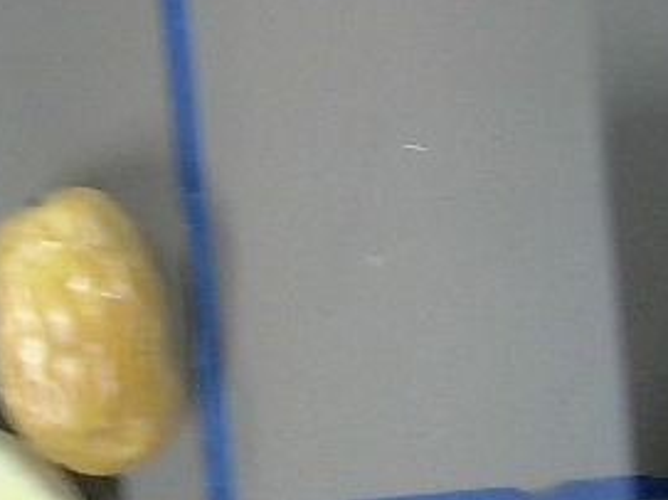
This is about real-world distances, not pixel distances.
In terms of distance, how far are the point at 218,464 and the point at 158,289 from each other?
7.6 cm

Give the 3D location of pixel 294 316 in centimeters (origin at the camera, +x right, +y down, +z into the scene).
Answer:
(-1.4, 2.3, 40.7)

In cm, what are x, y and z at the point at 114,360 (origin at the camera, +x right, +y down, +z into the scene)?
(-6.8, 3.4, 35.4)

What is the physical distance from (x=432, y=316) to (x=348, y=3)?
0.115 m

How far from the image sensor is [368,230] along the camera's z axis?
40.8 cm

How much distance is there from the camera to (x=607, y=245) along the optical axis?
417 mm

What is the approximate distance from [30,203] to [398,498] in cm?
16.7

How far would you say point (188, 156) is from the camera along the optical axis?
399 millimetres

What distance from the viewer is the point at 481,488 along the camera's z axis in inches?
16.51

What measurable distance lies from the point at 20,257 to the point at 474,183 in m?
0.161

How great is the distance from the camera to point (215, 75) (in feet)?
1.305

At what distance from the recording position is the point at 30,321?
0.349 meters

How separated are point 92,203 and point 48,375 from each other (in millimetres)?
55

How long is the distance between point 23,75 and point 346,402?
0.162 metres

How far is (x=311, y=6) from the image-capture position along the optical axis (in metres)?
0.399

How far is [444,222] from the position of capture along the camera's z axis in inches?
16.16

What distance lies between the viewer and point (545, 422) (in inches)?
16.53

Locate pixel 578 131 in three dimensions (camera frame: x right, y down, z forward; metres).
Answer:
(0.088, -0.043, 0.413)
